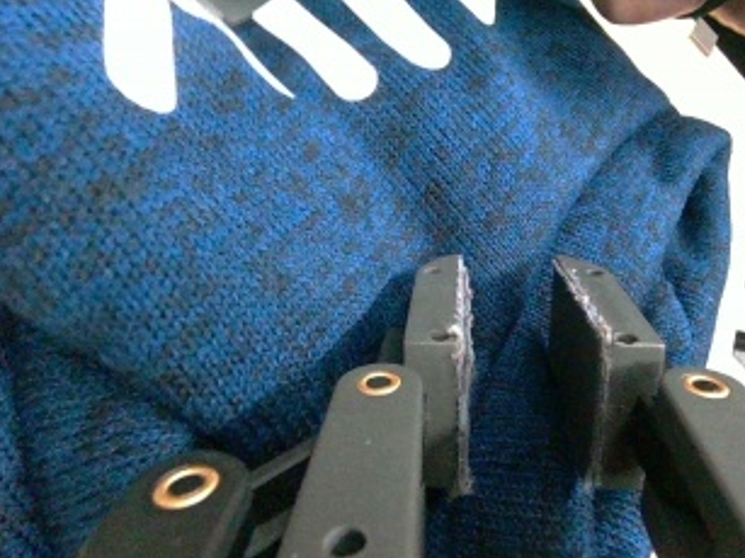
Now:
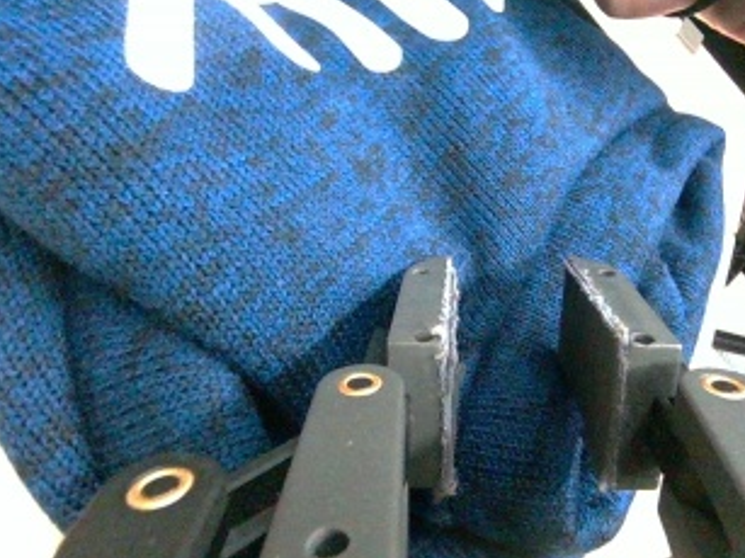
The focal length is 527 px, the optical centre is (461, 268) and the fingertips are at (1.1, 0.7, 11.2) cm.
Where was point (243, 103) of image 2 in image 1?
[227, 130]
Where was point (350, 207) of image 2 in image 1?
[337, 247]
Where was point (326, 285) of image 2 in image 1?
[317, 336]
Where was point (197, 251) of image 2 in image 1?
[184, 307]
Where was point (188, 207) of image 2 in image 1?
[175, 256]
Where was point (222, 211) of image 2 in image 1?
[211, 258]
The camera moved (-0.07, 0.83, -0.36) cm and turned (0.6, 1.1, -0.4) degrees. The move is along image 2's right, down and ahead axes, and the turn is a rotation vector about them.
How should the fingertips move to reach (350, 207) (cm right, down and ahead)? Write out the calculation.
In image 1: (337, 247)
Lens distortion: small
Without the rotation = (337, 247) rotated by (-0.6, -1.1, 0.4) degrees = (326, 252)
Disparity in y = 252 - 207 = 45 px
Pixels from centre = 252 - 268 = -16 px
Depth = (focal length · move down - pixels from centre · move ahead) / disparity = (527 · 0.83 - (-16) · (-0.36)) / 45 = (437.41 - 5.76) / 45 = 431.65 / 45 = 9.6 cm
Right of the camera = (x - centre x) · depth / focal length = (350 - 461) · 9.6 / 527 = -2.0 cm
Down from the camera = (y - centre y) · depth / focal length = (207 - 268) · 9.6 / 527 = -1.1 cm
From the fingertips = (right, down, depth) - fingertips = (-2.0, -1.1, 9.6) - (1.1, 0.7, 11.2) = (-3.1, -1.8, -1.6) cm
Between the fingers? no
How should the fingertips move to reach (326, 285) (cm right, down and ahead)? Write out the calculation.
In image 1: (317, 336)
Lens distortion: small
Without the rotation = (317, 336) rotated by (-0.6, -1.1, 0.4) degrees = (305, 341)
Disparity in y = 341 - 285 = 56 px
Pixels from centre = 341 - 268 = 73 px
Depth = (focal length · move down - pixels from centre · move ahead) / disparity = (527 · 0.83 - 73 · (-0.36)) / 56 = (437.41 - (-26.28)) / 56 = 463.69 / 56 = 8.3 cm
Right of the camera = (x - centre x) · depth / focal length = (326 - 461) · 8.3 / 527 = -2.1 cm
Down from the camera = (y - centre y) · depth / focal length = (285 - 268) · 8.3 / 527 = 0.3 cm
From the fingertips = (right, down, depth) - fingertips = (-2.1, 0.3, 8.3) - (1.1, 0.7, 11.2) = (-3.2, -0.4, -2.9) cm
Between the fingers? maybe
